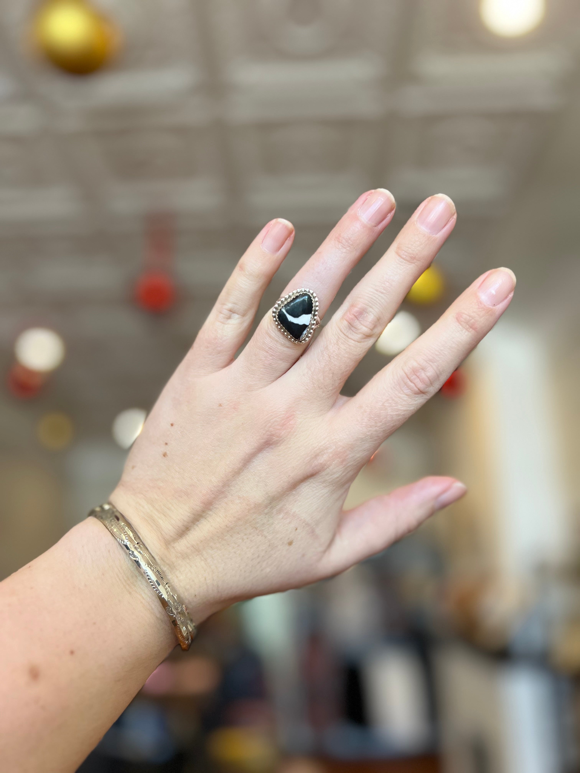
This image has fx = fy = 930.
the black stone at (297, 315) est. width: 1.2 cm
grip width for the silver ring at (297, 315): 2.1 cm
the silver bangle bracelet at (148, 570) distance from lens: 34.3 cm
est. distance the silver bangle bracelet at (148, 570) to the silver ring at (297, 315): 11.0 cm
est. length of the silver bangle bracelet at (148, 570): 6.0 cm
